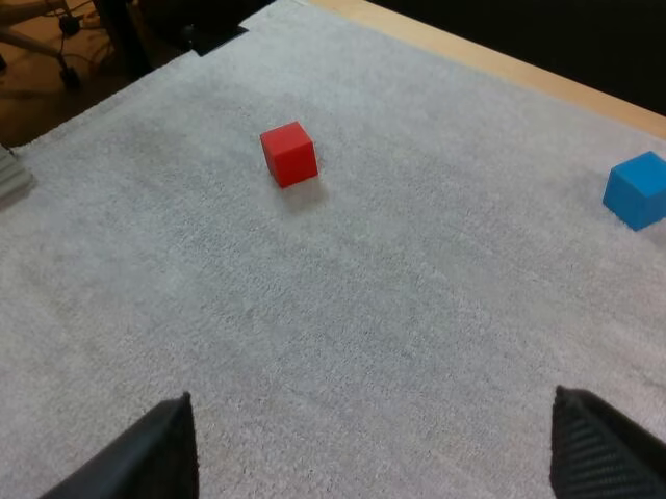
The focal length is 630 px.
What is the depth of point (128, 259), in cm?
57.2
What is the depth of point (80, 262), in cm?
57.6
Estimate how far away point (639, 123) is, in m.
0.60
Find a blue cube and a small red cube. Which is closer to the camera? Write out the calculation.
Blue cube: pixel (635, 197), depth ≈ 49.9 cm
Small red cube: pixel (287, 146), depth ≈ 57.6 cm
Depths: 49.9 < 57.6
Closer to the camera: blue cube
